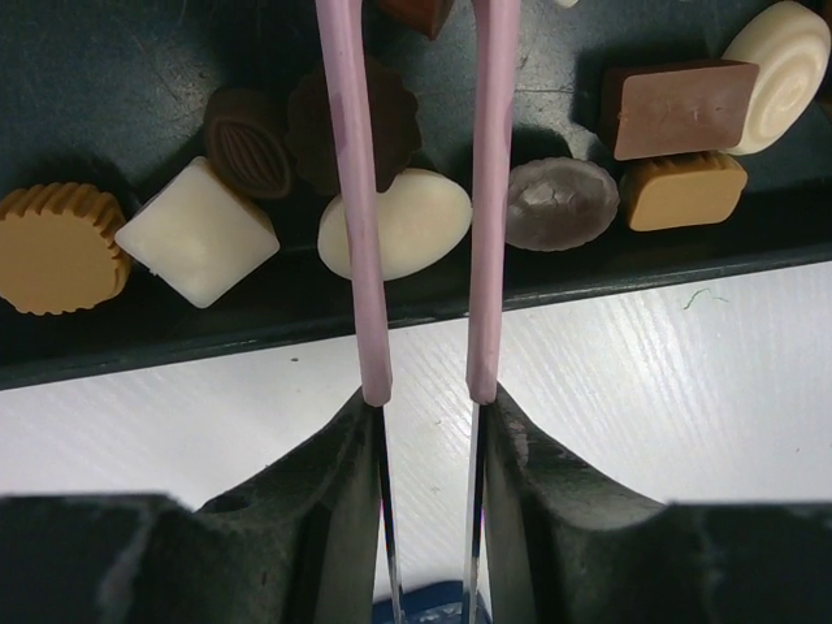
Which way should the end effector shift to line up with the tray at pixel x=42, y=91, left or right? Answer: left
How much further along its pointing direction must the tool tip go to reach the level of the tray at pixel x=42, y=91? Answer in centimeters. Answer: roughly 3.4 cm
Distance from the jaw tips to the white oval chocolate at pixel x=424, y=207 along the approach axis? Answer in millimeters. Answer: roughly 28 mm
